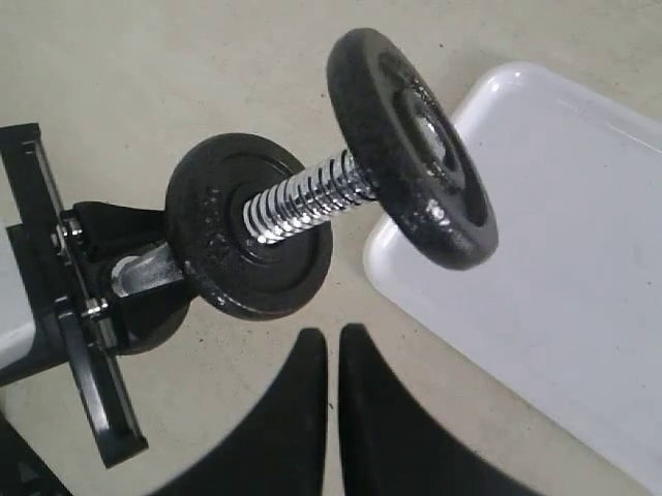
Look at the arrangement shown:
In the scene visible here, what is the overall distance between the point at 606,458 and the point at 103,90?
50.0 centimetres

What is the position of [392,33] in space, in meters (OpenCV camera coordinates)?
(0.051, -0.154, 0.408)

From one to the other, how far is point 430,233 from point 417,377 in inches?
10.58

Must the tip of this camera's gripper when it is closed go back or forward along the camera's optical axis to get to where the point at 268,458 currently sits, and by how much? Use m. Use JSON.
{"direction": "back", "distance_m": 0.052}

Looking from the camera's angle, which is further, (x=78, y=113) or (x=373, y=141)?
(x=78, y=113)

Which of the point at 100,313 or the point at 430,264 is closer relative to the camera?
the point at 100,313

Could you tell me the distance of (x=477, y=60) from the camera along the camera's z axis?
0.383m

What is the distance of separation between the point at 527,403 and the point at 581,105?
0.669 feet

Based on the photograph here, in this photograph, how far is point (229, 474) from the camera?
64 millimetres

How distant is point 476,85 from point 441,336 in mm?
183

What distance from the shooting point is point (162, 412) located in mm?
415

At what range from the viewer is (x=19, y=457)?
1.524 feet

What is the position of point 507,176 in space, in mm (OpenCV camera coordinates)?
(126, -36, 361)

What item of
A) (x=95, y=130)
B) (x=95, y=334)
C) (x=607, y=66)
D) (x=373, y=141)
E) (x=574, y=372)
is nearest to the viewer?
(x=373, y=141)

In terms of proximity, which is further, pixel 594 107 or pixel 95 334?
pixel 594 107

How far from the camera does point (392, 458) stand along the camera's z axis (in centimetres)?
6.8

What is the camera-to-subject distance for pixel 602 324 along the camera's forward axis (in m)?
0.329

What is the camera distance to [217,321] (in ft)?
1.356

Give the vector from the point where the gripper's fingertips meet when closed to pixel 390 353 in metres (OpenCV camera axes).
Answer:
(0.043, 0.058, 0.248)

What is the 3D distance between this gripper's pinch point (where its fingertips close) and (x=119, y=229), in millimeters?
143

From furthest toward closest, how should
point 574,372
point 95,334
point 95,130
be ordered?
point 95,130, point 574,372, point 95,334

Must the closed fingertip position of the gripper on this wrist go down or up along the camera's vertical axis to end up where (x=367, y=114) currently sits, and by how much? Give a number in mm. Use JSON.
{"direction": "up", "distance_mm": 60}

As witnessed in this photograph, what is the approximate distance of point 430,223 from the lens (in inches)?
4.50

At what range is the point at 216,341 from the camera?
16.17 inches

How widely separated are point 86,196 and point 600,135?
42.7cm

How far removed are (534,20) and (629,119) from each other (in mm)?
100

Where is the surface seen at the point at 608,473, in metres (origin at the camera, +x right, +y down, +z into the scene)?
(0.172, 0.152, 0.316)
